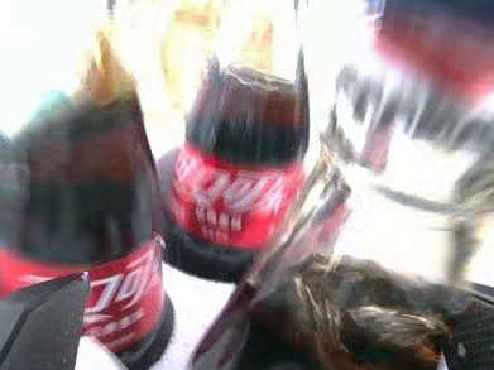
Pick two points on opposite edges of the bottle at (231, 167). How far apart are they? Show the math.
Physical span ~ 11.4 cm
Opposite edges: (192, 273), (294, 2)
Span in pixels = sqrt((294 - 192)**2 + (273 - 2)**2) = 290 px
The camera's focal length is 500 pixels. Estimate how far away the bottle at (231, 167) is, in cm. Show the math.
Distance = focal length * physical span / span in pixels = 500 * 11.4 / 290 = 19.7 cm
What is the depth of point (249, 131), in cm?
19.3
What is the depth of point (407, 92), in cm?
6.9
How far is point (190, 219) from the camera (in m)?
0.212
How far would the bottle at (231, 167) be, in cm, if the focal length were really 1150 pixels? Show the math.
Distance = focal length * physical span / span in pixels = 1150 * 11.4 / 290 = 45.2 cm
